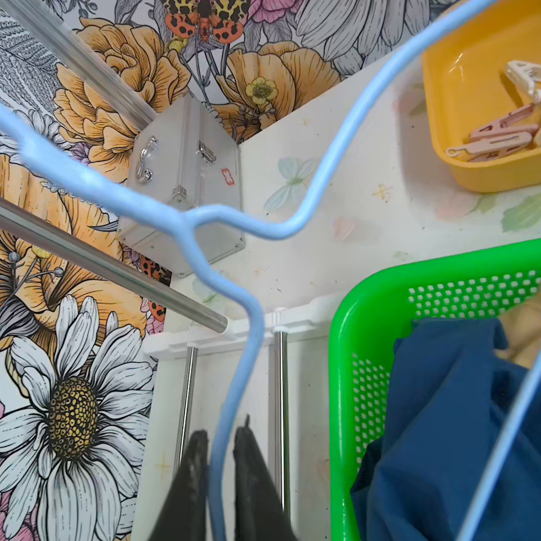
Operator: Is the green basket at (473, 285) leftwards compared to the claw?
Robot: no
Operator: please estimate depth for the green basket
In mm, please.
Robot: 267 millimeters
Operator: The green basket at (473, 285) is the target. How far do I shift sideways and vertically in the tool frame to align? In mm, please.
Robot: right: 203 millimeters, down: 46 millimeters
